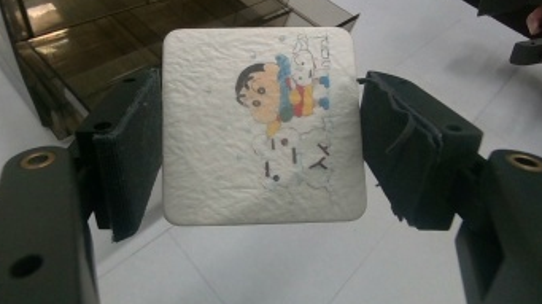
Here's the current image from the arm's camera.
Before I do anything, I need to know how wide the coaster at (263, 124) is. Give it in m. No need to be exact. Tell me briefly. Somewhere near 0.06 m.
Tell me the distance between the camera and the coaster at (263, 124). Give it in m. No need to be exact. Tell me briefly. 0.11 m, roughly.
